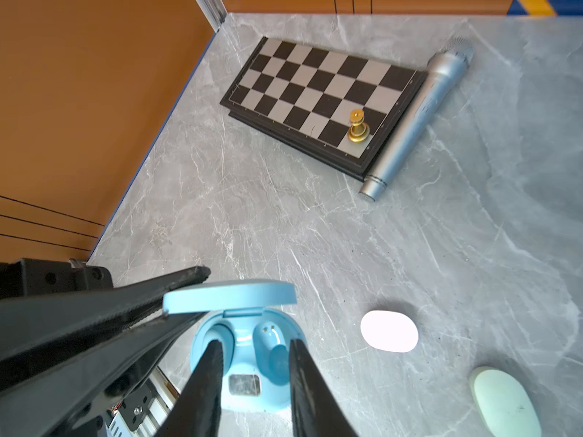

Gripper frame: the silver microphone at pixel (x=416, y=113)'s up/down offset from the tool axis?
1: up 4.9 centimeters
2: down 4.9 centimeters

1

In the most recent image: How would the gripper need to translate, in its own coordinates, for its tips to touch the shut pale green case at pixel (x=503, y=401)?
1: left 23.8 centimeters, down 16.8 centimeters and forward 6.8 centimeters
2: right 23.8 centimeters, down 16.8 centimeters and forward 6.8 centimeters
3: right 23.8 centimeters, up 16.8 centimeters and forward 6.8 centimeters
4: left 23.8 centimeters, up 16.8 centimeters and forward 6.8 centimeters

2

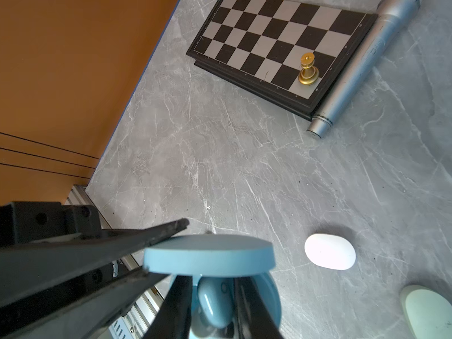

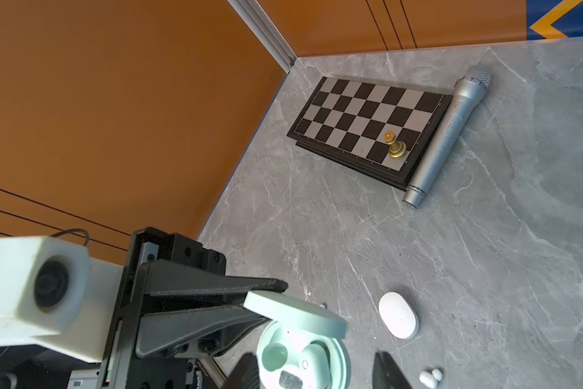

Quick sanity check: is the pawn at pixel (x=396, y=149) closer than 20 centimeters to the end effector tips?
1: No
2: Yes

1

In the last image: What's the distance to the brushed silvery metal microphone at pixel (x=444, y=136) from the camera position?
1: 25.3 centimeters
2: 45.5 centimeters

2

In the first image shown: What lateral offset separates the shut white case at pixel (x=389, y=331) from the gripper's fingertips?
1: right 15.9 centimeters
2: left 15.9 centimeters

1

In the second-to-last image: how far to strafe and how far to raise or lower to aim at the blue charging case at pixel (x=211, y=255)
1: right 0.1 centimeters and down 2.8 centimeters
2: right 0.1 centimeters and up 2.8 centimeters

2

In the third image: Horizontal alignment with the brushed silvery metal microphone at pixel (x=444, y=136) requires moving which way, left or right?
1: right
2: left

1

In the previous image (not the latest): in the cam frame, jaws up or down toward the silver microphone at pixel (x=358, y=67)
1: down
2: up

2

